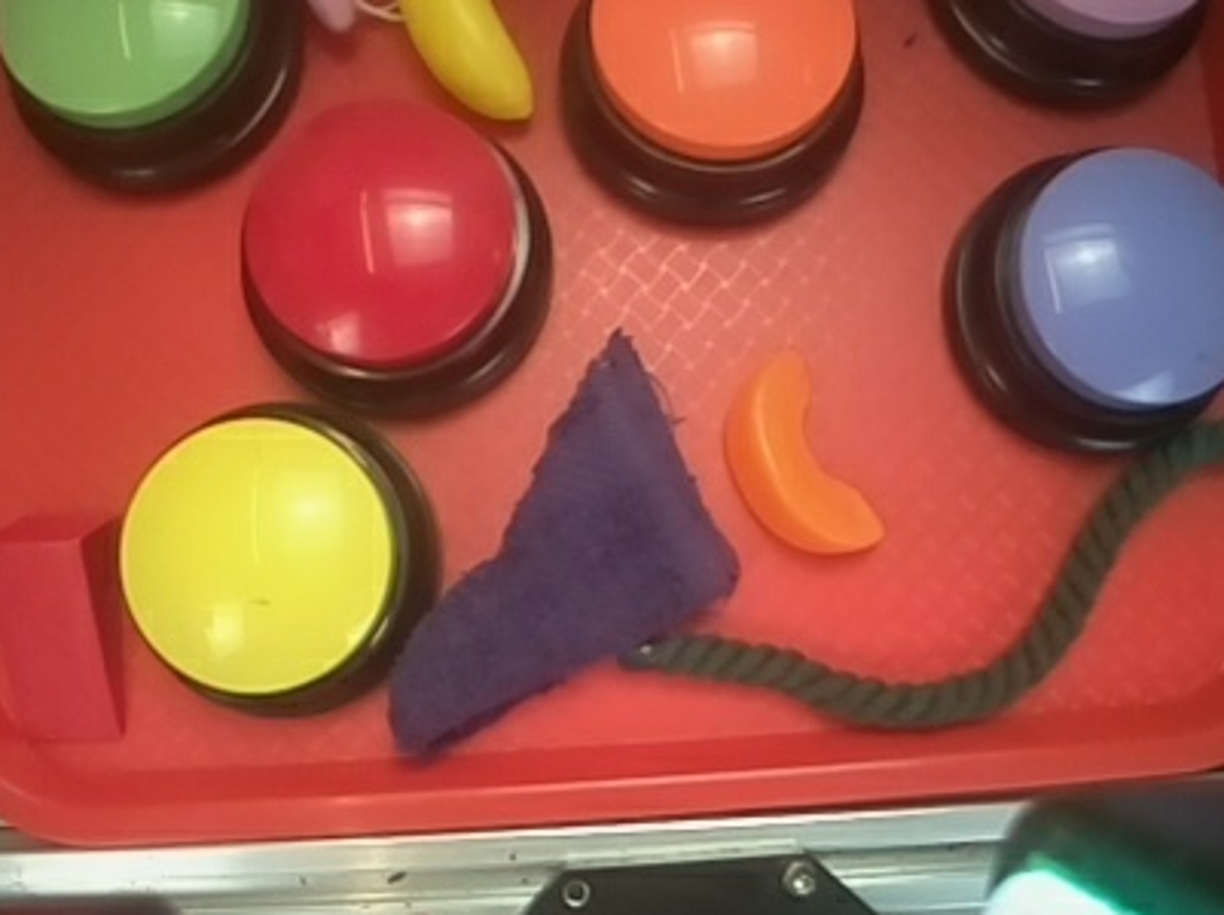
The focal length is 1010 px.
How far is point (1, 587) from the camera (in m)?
0.288
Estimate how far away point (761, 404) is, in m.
0.283
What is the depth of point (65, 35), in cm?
26.5
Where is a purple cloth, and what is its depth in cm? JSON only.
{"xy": [578, 556], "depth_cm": 28.3}
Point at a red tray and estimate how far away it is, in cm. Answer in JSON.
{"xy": [90, 770], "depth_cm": 30.3}
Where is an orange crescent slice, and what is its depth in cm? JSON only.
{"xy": [795, 462], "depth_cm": 28.2}
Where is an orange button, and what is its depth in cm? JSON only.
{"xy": [724, 38], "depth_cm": 26.3}
